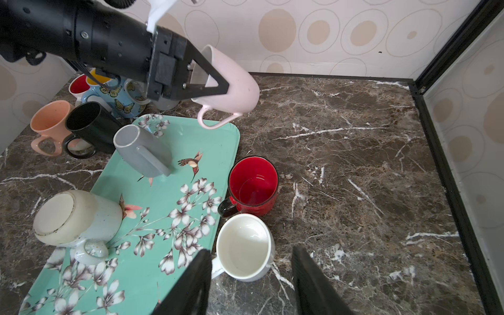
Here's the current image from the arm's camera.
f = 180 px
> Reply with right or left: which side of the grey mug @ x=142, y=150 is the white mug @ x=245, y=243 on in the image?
Right
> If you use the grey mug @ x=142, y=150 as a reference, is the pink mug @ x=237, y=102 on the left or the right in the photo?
Right
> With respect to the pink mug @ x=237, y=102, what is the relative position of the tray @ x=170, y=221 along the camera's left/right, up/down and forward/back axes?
Left 14.3 centimeters, down 20.7 centimeters and forward 7.6 centimeters
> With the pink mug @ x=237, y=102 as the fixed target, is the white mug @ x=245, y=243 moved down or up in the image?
Up
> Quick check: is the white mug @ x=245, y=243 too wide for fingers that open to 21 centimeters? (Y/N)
N
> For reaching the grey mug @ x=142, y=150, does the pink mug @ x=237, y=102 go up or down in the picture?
Down
